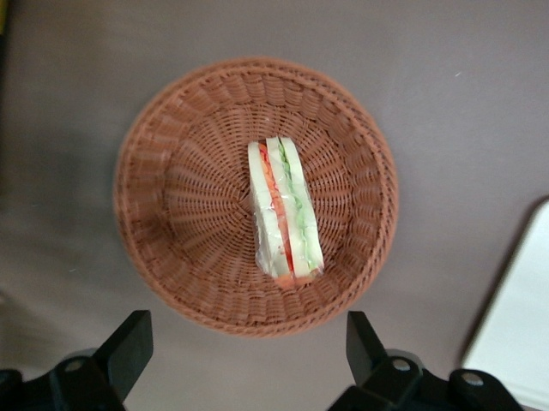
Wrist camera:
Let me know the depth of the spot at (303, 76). 320mm
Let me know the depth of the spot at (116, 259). 427mm
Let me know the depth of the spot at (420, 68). 361mm
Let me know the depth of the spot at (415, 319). 422mm
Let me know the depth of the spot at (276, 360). 445mm
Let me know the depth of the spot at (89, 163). 403mm
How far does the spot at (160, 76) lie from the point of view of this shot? 377mm
